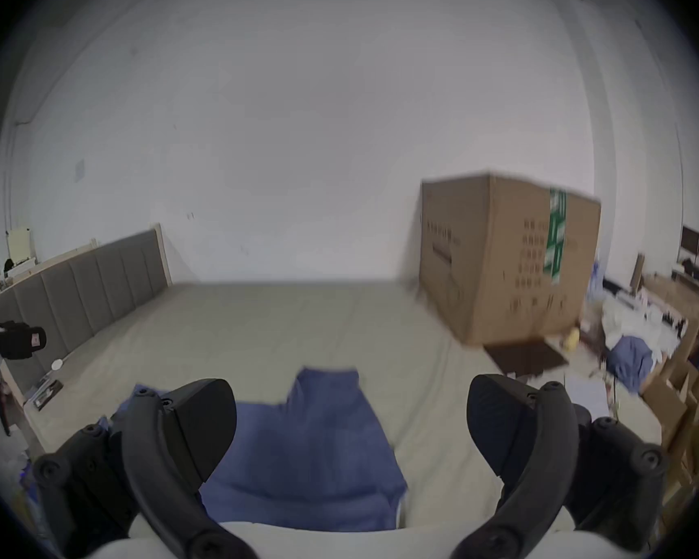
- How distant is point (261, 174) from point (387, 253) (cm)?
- I get 74.4 cm.
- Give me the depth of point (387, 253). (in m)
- It's 1.142 m away.
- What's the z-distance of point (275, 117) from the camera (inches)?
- Somewhere near 35.4 in.
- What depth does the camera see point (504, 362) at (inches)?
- 21.0 in from the camera.
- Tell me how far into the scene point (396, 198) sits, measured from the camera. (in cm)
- That's 104.7 cm.
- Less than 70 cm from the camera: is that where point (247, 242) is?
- No.
